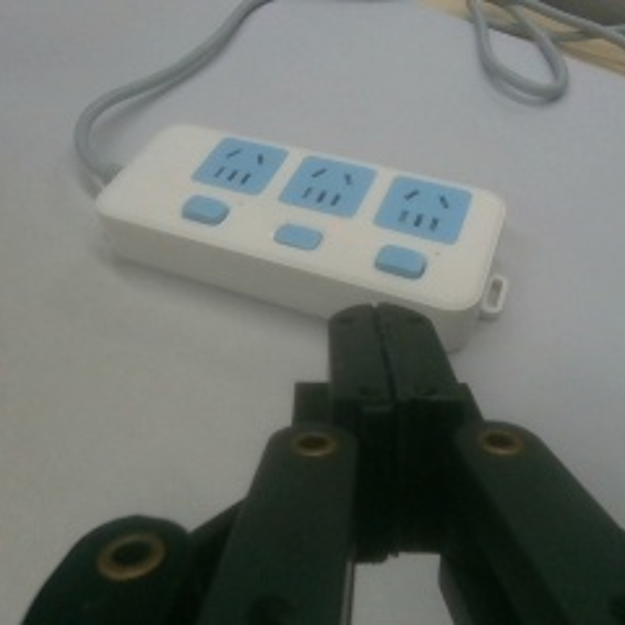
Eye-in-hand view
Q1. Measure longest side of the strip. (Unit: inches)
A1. 6.9 inches

